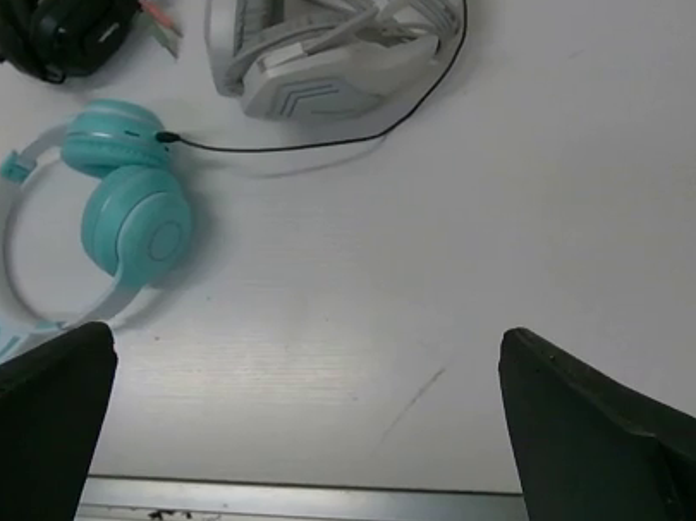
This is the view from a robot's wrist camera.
If we only count the gripper's forward direction, how far is the ear cup at 136,220 from the fingertips?
=> 251 millimeters
Left or right of the claw is the ear cup at 136,220?
=> left
